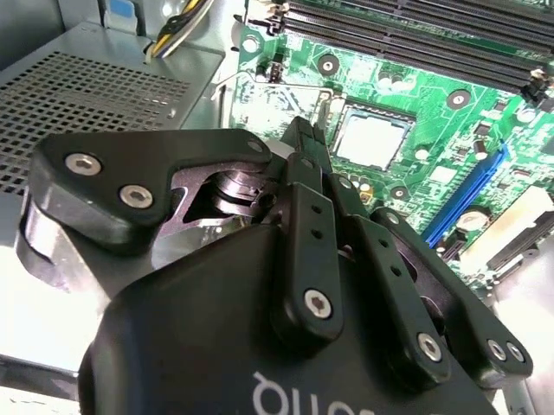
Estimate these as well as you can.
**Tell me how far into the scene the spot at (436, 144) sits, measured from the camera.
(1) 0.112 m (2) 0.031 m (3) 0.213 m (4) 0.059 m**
(3)

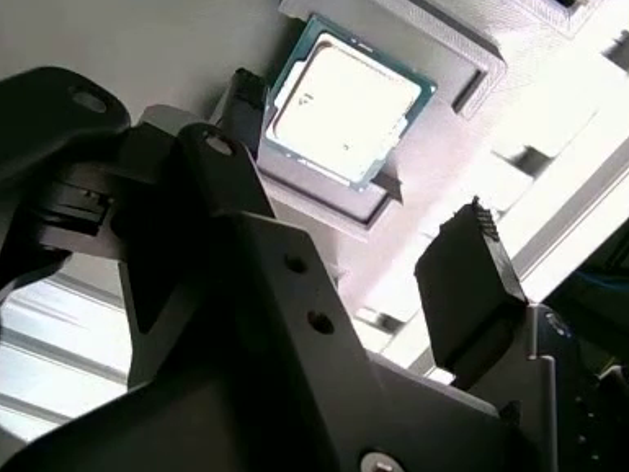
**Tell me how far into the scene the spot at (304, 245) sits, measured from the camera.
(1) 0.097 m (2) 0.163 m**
(1)

